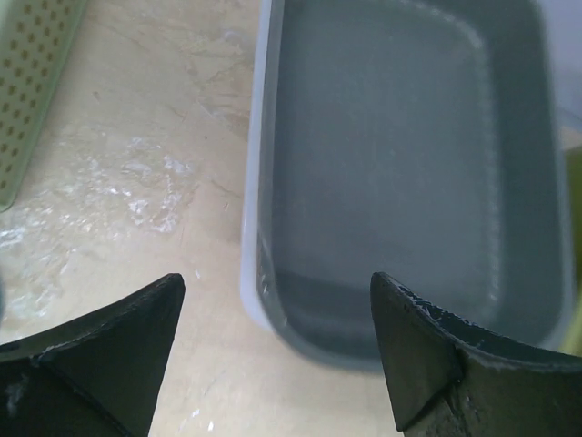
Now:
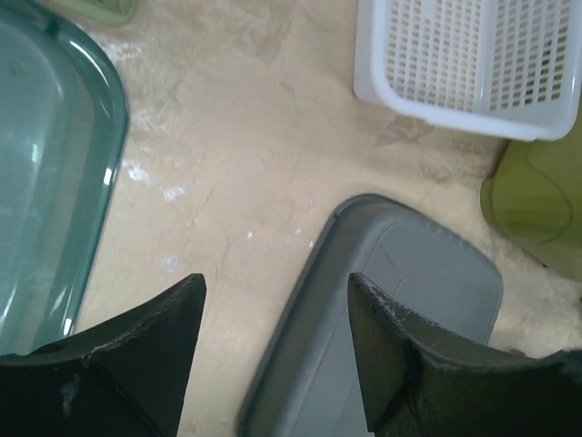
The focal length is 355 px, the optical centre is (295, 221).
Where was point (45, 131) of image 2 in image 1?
out of view
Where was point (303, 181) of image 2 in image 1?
[203, 359]
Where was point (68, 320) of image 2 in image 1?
out of view
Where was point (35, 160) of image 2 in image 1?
out of view
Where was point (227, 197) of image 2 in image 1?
hidden
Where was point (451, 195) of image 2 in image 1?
hidden
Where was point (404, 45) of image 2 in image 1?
hidden
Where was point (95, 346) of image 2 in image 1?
on the gripper
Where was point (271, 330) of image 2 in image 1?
out of view
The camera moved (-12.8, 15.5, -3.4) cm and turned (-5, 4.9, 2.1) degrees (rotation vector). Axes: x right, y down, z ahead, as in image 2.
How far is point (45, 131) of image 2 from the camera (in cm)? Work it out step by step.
Same point in image 1: out of view, so can't triangulate
Depth ≈ 30.4 cm
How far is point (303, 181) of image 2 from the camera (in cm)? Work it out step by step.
Same point in image 1: (203, 359)
Lens distortion: small
Corrected for the turn = (203, 359) rotated by (5, -4.9, -2.1) degrees = (178, 331)
Shift in y = 331 - 181 = 150 px
Pixels from centre = 331 - 221 = 110 px
Depth = (focal length * move down - pixels from centre * move ahead) / shift = (355 * 15.5 - 110 * (-3.4)) / 150 = (5502.5 - (-374)) / 150 = 5876.5 / 150 = 39.2 cm
